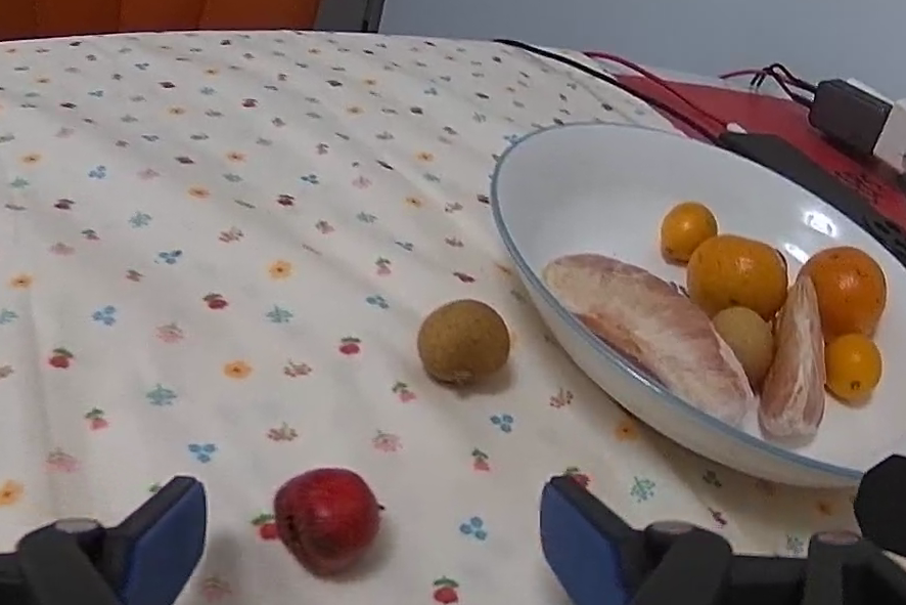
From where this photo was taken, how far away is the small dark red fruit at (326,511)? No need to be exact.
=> ~7 in
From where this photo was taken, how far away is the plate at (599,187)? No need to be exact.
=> ~12 in
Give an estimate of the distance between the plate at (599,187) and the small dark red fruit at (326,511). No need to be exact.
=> ~8 in
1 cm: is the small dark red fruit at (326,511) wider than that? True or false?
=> true
